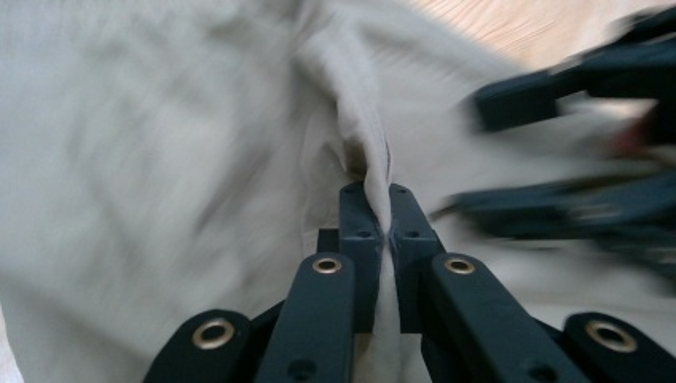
**Question:** Am I right that the surface at 562,122 is closer to the camera than the surface at 630,192, or not?
**Answer:** No.

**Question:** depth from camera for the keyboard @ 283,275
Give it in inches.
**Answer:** Not in view.

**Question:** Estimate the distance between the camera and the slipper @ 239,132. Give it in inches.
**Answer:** Not found.

**Question:** Tell me the distance from the viewpoint to the cloth @ 161,160. Give it in inches.
**Answer:** 6.3

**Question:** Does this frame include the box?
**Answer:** No.

